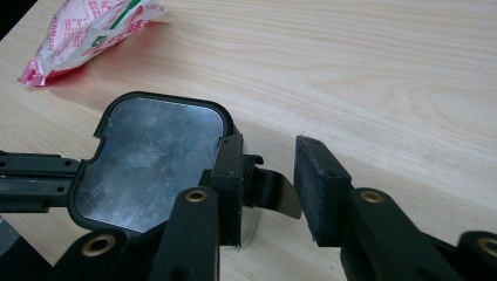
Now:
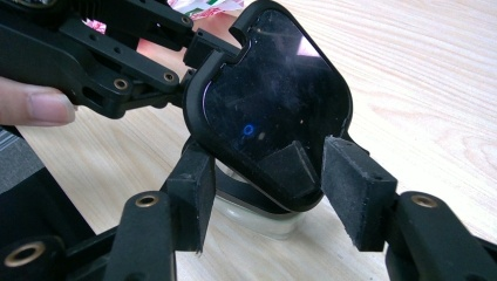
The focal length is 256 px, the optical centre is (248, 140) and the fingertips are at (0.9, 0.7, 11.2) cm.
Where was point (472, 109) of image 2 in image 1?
[416, 56]
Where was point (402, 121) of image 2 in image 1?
[343, 90]
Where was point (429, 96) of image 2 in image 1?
[369, 54]
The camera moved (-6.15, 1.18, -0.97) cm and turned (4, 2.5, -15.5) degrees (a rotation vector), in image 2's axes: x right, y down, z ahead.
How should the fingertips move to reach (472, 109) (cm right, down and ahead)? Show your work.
In image 1: (416, 56)
Lens distortion: small
Without the rotation = (416, 56) rotated by (-4, -2.5, 15.5) degrees = (412, 121)
Shift in x = 412 − 472 = -60 px
Pixels from centre = 412 − 248 = 164 px
Depth = (focal length × move right − pixels from centre × move ahead) ÷ shift = (256 × (-6.15) − 164 × (-0.97)) ÷ (-60) = (-1574.4 − (-159.08)) ÷ (-60) = -1415.32 ÷ (-60) = 23.6 cm
Right of the camera ≈ 21.0 cm
Down from the camera ≈ -2.9 cm
Offset = (right, down, depth) − fingertips = (21.0, -2.9, 23.6) − (0.9, 0.7, 11.2) = (20.1, -3.6, 12.4) cm
Would closing now pinch that exact spot? no
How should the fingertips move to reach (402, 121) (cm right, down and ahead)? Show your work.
In image 1: (343, 90)
Lens distortion: small
Without the rotation = (343, 90) rotated by (-4, -2.5, 15.5) degrees = (337, 134)
Shift in x = 337 − 402 = -65 px
Pixels from centre = 337 − 248 = 89 px
Depth = (focal length × move right − pixels from centre × move ahead) ÷ shift = (256 × (-6.15) − 89 × (-0.97)) ÷ (-65) = (-1574.4 − (-86.33)) ÷ (-65) = -1488.07 ÷ (-65) = 22.9 cm
Right of the camera ≈ 14.0 cm
Down from the camera ≈ -1.7 cm
Offset = (right, down, depth) − fingertips = (14.0, -1.7, 22.9) − (0.9, 0.7, 11.2) = (13.1, -2.4, 11.7) cm
Would closing now pinch that exact spot? no
